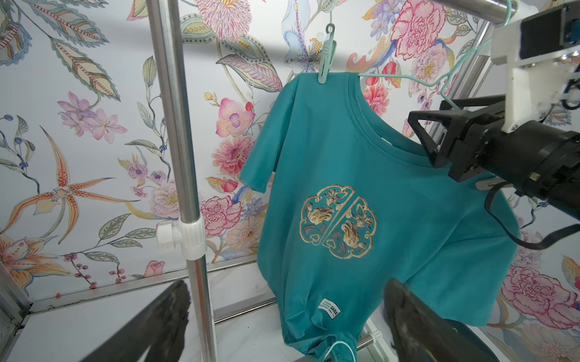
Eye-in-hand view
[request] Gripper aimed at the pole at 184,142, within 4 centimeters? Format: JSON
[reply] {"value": false}
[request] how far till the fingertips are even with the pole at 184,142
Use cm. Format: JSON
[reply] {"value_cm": 10.8}
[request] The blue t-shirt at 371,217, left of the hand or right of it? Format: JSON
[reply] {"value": "right"}
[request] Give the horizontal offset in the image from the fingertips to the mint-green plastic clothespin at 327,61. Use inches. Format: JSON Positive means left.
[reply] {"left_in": -2.6}
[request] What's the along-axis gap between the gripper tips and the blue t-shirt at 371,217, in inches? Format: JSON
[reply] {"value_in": 8.9}
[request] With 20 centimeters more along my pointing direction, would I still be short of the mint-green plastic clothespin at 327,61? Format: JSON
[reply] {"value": true}
